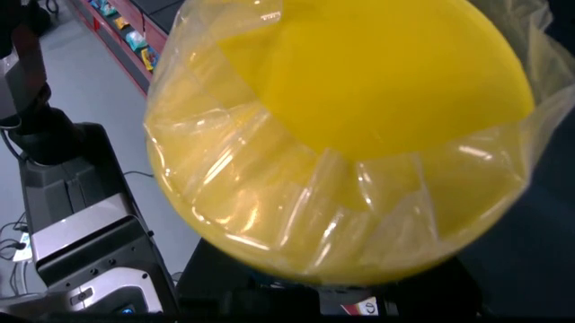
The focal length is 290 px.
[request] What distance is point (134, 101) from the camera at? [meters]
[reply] Roughly 1.743 m from the viewpoint.
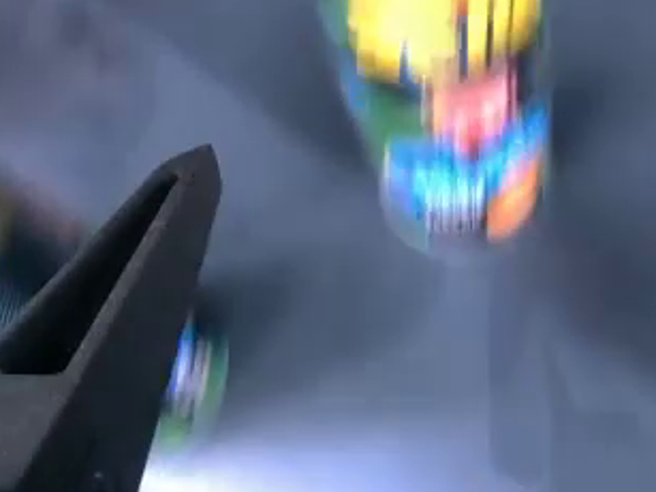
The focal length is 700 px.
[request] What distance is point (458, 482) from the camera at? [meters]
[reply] Roughly 0.210 m from the viewpoint.
